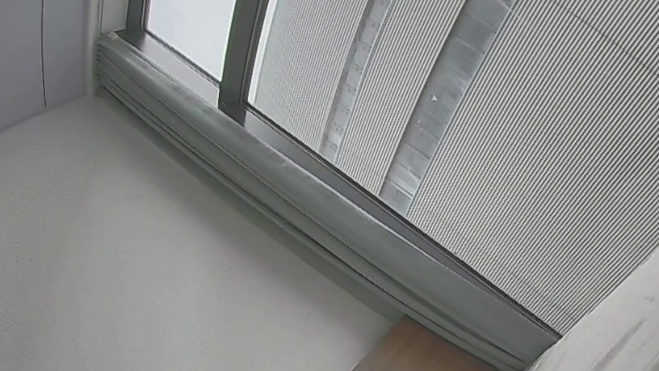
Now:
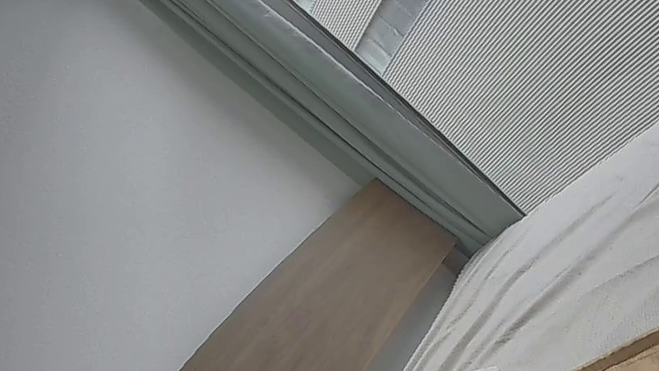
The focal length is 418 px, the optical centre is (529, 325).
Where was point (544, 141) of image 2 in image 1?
[569, 261]
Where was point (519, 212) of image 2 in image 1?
[554, 335]
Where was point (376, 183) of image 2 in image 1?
[406, 319]
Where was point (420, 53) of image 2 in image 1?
[443, 181]
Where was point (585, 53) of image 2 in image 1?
[596, 168]
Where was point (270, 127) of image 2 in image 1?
[298, 272]
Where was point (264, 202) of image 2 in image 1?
[296, 349]
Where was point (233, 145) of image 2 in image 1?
[263, 292]
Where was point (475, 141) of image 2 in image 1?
[500, 269]
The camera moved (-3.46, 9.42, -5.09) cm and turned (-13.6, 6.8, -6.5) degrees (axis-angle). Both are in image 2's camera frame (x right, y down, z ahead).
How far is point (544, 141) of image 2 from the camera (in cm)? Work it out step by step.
Same point in image 1: (569, 261)
Lens distortion: too large to triangulate
Estimated depth ≈ 128.4 cm
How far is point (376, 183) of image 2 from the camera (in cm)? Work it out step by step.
Same point in image 1: (406, 319)
Lens distortion: too large to triangulate
Estimated depth ≈ 144.3 cm
